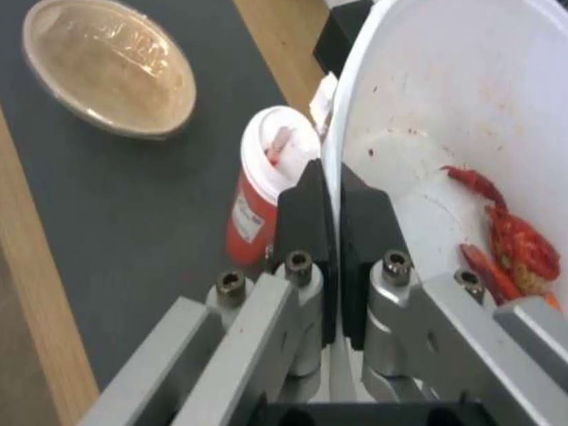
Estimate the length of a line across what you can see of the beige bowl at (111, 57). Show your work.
Real size ≈ 15.1 cm
Edges: (80, 117), (136, 12)
Apparent size = √((136 - 80)² + (117 - 12)²) = 119 px
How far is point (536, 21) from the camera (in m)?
0.173
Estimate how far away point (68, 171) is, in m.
0.428
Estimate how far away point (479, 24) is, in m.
0.177
